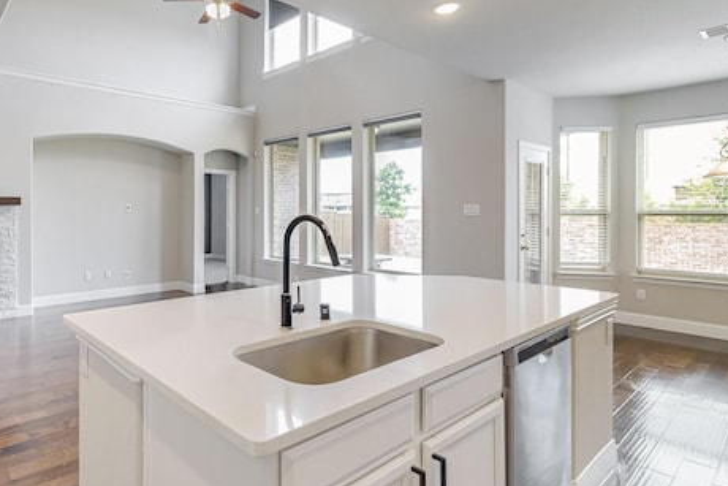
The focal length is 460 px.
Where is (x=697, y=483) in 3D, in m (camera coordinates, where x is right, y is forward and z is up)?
(1.63, 2.53, -1.18)

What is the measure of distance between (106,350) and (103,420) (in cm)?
31

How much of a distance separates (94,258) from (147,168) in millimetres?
1612

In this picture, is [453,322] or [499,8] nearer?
[453,322]

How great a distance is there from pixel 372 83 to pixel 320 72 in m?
1.08

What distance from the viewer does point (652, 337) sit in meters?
5.21

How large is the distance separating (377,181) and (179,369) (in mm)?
5365

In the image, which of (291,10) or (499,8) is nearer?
(499,8)

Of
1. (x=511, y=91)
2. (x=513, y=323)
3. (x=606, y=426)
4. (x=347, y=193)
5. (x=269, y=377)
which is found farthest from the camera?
(x=347, y=193)

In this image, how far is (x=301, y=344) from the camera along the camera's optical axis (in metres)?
1.70

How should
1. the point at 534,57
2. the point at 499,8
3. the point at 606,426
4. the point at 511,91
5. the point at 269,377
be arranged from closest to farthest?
the point at 269,377 < the point at 606,426 < the point at 499,8 < the point at 534,57 < the point at 511,91

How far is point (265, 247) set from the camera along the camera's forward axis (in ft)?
25.9

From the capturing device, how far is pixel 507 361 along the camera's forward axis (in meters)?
1.69

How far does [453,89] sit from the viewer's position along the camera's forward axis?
5311mm

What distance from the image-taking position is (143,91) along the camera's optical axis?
688cm

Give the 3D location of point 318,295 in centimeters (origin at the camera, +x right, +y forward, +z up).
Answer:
(-24, 241, -26)

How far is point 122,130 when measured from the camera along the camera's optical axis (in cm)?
626

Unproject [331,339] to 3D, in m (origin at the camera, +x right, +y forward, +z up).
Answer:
(-0.13, 1.81, -0.37)

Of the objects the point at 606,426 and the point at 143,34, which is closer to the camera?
the point at 606,426

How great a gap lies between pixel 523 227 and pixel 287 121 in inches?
160

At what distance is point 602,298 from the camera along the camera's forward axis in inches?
94.5

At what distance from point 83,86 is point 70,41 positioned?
96cm

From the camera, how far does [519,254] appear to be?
17.2 feet
